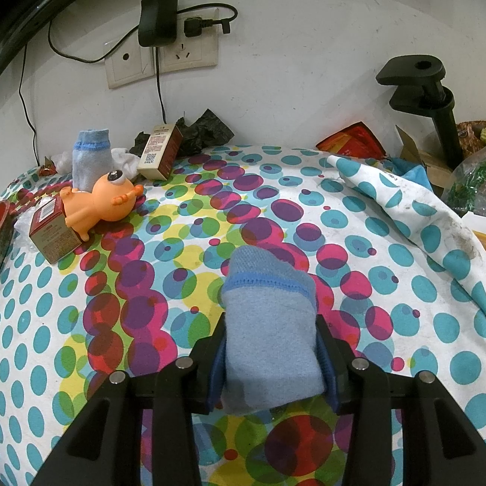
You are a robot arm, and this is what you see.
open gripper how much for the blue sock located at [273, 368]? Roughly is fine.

Best guess: 38 millimetres.

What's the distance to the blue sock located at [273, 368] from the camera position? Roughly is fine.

I'd say 78 millimetres.

